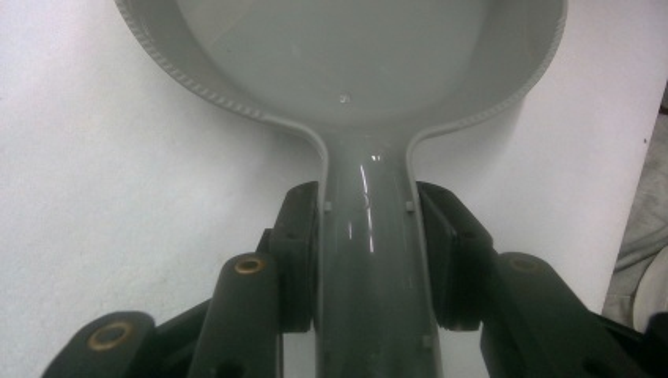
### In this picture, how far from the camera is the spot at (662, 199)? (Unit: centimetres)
17.5

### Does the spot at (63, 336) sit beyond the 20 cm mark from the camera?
no

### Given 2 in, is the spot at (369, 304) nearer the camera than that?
no

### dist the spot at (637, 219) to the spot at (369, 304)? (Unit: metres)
0.172

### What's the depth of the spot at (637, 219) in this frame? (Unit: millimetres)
170

